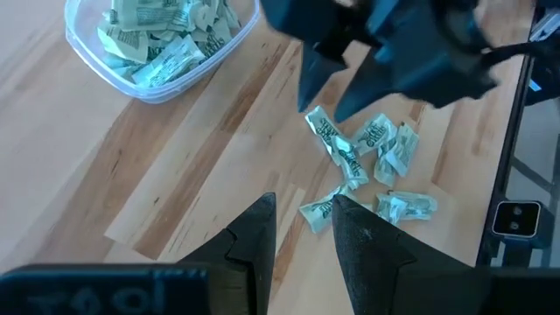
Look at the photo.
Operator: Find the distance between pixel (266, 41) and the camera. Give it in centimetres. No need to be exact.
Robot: It's 29 centimetres away.
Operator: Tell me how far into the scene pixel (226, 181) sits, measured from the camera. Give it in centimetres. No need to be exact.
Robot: It's roughly 25 centimetres from the lens.
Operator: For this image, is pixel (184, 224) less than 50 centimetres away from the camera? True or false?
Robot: True.
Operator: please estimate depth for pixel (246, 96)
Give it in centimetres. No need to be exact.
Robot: Estimated at 27 centimetres.
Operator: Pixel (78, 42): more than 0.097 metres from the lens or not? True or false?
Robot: True.
